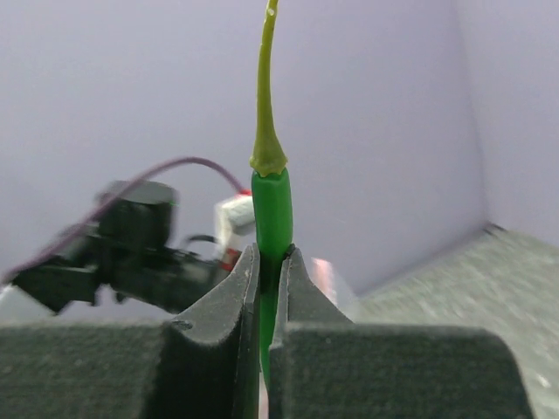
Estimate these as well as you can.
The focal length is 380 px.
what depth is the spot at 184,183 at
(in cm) 71.3 centimeters.
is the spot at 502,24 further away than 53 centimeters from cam Yes.
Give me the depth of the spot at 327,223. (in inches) 31.9 inches.
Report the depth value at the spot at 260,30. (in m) 0.680 meters.
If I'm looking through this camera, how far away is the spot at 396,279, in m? 0.874 meters.
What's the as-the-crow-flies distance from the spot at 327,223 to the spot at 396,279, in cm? 22.4 centimeters.
